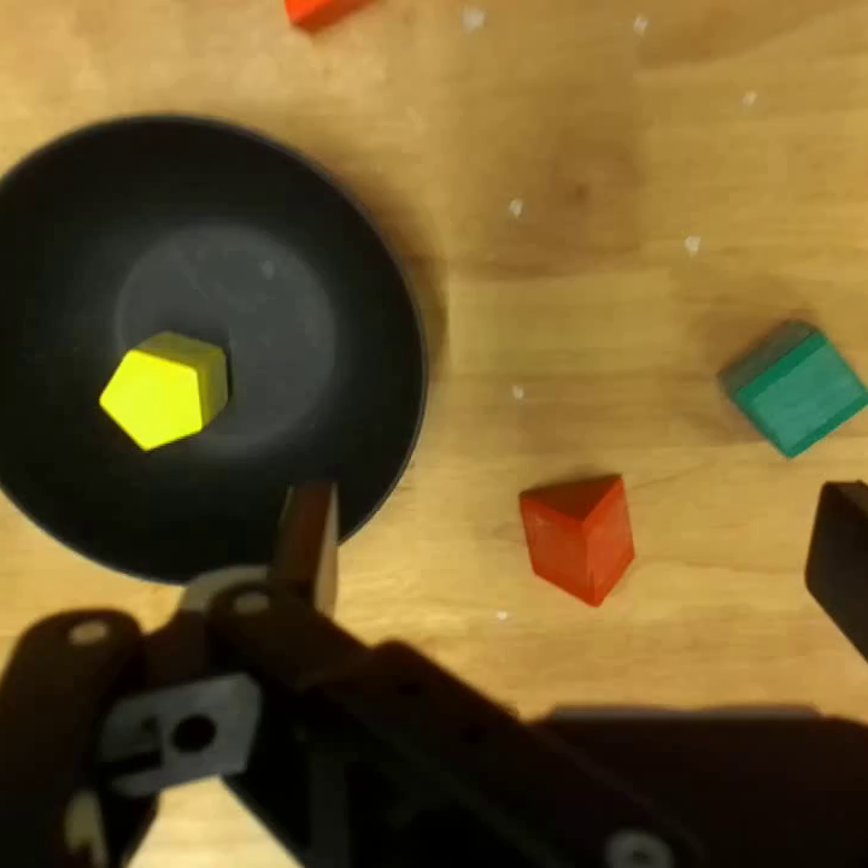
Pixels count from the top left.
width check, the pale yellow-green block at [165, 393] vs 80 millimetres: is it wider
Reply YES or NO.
NO.
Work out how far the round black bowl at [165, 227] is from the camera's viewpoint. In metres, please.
Estimated at 0.352 metres.
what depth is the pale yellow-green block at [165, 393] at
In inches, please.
About 13.0 inches from the camera.
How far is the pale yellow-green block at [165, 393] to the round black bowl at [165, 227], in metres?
The distance is about 0.071 metres.
